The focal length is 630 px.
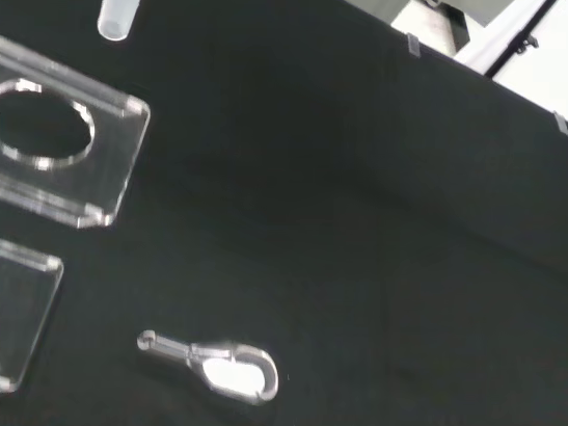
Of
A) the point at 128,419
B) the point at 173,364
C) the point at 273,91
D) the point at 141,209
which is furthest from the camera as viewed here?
the point at 273,91

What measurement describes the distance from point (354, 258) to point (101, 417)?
0.920 ft

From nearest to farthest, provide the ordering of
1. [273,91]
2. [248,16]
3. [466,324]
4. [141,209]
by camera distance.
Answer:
1. [141,209]
2. [466,324]
3. [273,91]
4. [248,16]

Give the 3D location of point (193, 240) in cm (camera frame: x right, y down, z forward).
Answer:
(-7.3, 2.2, 51.3)

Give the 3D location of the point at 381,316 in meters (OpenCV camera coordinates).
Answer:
(0.088, 0.093, 0.575)

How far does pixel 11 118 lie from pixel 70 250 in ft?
0.394

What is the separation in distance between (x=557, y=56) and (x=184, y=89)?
2.730 ft

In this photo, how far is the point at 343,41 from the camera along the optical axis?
2.626 feet

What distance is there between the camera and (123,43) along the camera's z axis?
596mm

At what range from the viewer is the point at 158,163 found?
538 millimetres

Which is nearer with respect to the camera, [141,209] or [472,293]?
[141,209]

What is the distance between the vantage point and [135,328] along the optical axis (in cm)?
44.6

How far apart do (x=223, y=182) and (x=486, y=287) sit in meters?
0.308

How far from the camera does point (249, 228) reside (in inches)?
21.68

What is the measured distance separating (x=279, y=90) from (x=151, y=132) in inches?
7.06

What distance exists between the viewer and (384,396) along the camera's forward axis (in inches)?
20.82

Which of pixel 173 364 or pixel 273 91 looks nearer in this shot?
pixel 173 364

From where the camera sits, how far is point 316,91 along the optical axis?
2.337ft

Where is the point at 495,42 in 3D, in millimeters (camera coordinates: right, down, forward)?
(412, -334, 1249)

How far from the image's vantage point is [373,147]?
711 mm

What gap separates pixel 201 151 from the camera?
57.2cm

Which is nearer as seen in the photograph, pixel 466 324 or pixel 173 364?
pixel 173 364
